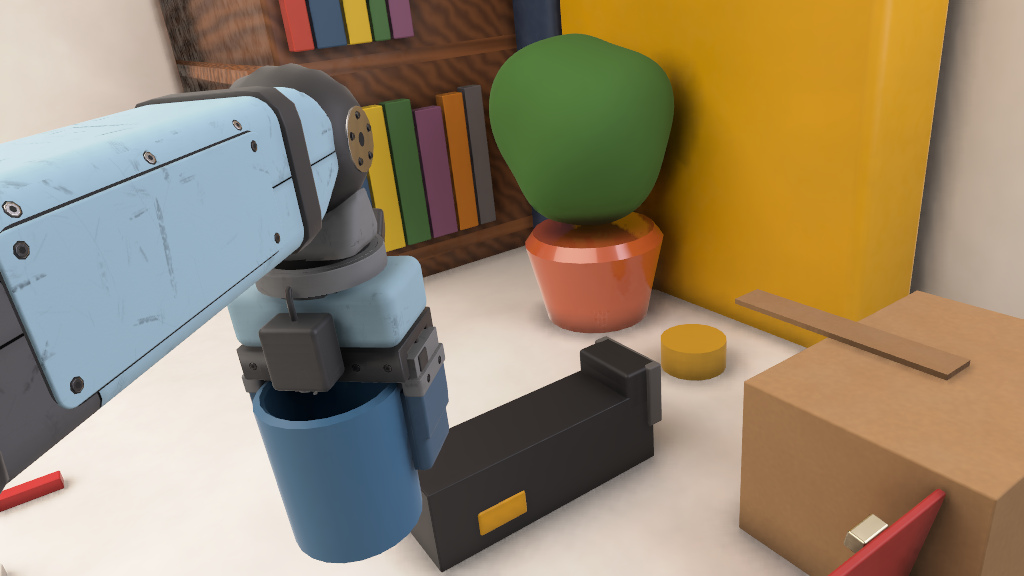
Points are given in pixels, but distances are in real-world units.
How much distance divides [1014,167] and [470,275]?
955 mm

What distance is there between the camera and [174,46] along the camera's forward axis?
6.732ft

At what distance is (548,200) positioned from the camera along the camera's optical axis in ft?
3.543

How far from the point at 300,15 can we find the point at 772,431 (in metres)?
1.014

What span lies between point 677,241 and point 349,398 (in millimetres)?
912

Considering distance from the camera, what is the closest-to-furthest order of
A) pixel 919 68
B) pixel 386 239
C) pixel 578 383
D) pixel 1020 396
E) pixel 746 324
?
pixel 1020 396 → pixel 578 383 → pixel 919 68 → pixel 746 324 → pixel 386 239

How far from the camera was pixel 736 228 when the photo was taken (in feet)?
3.624

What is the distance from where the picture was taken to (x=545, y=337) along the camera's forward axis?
1177mm

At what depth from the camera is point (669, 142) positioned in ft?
3.848

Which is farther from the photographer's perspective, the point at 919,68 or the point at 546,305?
the point at 546,305

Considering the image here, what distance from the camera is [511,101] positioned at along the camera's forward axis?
1.036m

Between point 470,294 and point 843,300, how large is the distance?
2.255ft

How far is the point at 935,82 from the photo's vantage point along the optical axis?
92.2 centimetres

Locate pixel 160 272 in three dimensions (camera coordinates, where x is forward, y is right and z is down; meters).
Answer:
(0.198, -0.101, -0.004)

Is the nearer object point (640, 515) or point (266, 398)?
point (266, 398)

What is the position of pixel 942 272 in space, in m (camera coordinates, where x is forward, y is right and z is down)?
(1.040, 0.651, -0.023)

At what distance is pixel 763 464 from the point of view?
0.668 metres

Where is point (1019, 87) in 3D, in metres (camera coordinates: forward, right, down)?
(0.887, 0.655, -0.259)

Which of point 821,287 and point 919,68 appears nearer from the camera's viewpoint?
point 919,68

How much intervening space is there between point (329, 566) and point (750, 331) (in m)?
0.737

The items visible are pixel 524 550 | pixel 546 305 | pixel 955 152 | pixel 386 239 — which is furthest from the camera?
pixel 386 239

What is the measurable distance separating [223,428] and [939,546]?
89.5cm

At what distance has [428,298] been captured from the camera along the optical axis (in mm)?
1387
